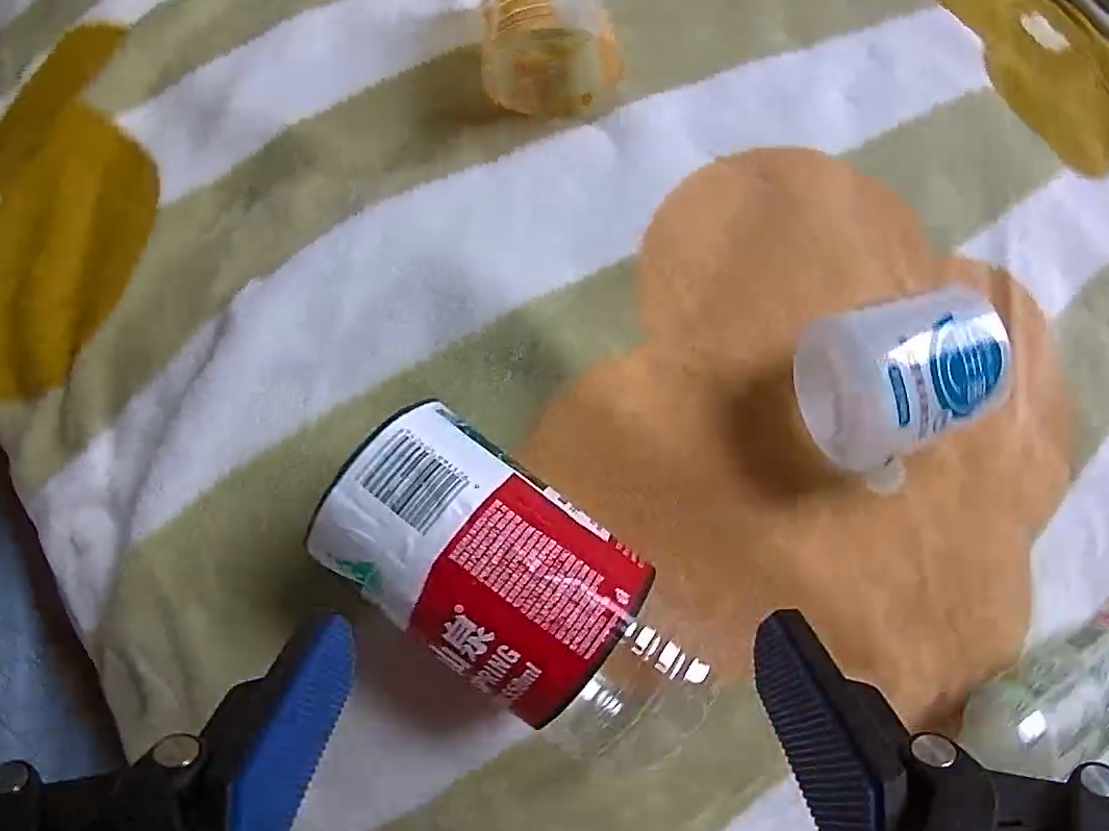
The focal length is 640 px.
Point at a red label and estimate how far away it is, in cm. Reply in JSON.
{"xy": [527, 596], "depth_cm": 15.0}
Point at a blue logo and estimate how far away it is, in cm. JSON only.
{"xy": [966, 360], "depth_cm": 18.7}
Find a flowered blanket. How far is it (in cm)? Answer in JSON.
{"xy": [244, 210], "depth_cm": 21.6}
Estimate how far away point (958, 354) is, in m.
0.19
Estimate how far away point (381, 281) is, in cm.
21.7
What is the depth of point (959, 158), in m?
0.26
